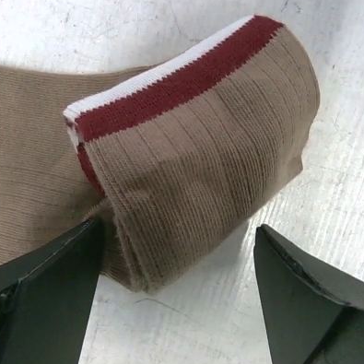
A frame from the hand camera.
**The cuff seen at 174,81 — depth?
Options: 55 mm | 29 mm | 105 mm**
105 mm

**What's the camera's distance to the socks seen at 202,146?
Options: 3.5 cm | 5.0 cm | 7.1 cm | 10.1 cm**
10.1 cm

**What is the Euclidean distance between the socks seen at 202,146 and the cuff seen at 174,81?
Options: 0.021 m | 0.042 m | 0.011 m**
0.021 m

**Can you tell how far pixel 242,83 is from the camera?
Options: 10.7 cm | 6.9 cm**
10.7 cm

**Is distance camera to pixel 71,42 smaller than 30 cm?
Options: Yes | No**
Yes

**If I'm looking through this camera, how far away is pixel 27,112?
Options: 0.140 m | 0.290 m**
0.140 m

